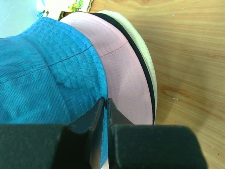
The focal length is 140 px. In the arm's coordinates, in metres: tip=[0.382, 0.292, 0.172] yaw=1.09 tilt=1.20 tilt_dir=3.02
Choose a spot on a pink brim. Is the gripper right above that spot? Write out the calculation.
Pink brim: pixel (123, 70)
Spot straight below the gripper: (118, 102)
Offset right in the image ~ 0.010 m
Offset up in the image ~ 0.038 m
Image right, in the arm's axes = (cos(yaw), sin(yaw)) = (cos(1.09), sin(1.09)) = (0.462, 0.887)
Image up, in the arm's axes = (-sin(yaw), cos(yaw)) = (-0.887, 0.462)
Move = offset right * image right + offset up * image up = 0.010 * (0.462, 0.887) + 0.038 * (-0.887, 0.462) = (-0.029, 0.026) m
Target = tip + move = (0.382, 0.292) + (-0.029, 0.026) = (0.353, 0.318) m
Length of the move = sqrt((-0.029)**2 + 0.026**2) = 0.039 m
Lined up (within 0.02 m)? 0.039 >= 0.02, so no
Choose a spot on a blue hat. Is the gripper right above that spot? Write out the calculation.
Blue hat: pixel (39, 70)
Spot straight below the gripper: (118, 102)
Offset right in the image ~ -0.028 m
Offset up in the image ~ 0.026 m
Image right, in the arm's axes = (cos(yaw), sin(yaw)) = (cos(1.09), sin(1.09)) = (0.462, 0.887)
Image up, in the arm's axes = (-sin(yaw), cos(yaw)) = (-0.887, 0.462)
Move = offset right * image right + offset up * image up = -0.028 * (0.462, 0.887) + 0.026 * (-0.887, 0.462) = (-0.036, -0.013) m
Target = tip + move = (0.382, 0.292) + (-0.036, -0.013) = (0.346, 0.279) m
Length of the move = sqrt((-0.036)**2 + (-0.013)**2) = 0.038 m
Lined up (within 0.02 m)? 0.038 >= 0.02, so no
